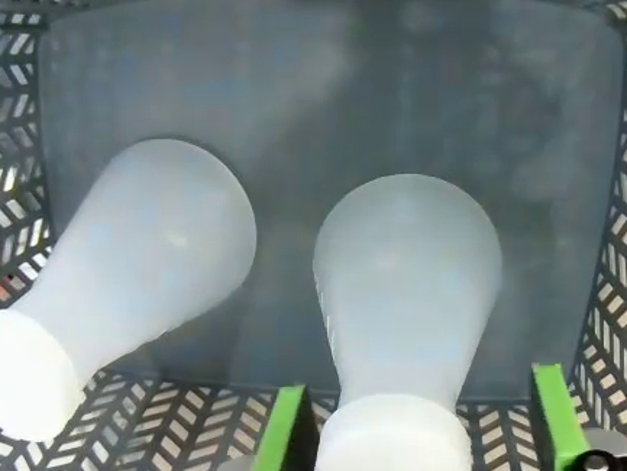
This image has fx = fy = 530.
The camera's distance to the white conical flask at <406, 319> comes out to 149 millimeters.
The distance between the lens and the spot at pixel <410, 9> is 202 millimeters.
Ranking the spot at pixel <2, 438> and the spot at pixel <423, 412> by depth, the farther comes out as the spot at pixel <2, 438>.
